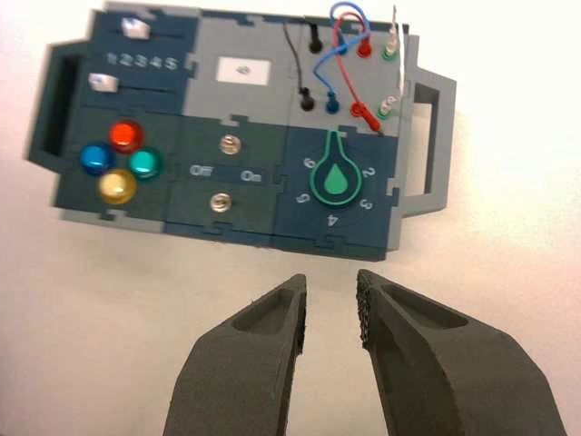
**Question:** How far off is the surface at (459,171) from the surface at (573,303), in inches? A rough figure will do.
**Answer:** ~7 inches

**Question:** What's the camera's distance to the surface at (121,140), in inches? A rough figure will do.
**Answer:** ~14 inches

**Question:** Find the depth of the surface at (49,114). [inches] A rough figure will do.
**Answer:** ~15 inches

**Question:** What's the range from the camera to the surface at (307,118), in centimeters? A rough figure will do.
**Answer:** ~35 centimeters

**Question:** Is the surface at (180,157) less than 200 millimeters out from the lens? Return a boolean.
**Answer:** false

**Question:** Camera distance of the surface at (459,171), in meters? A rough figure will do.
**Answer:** ~0.41 meters

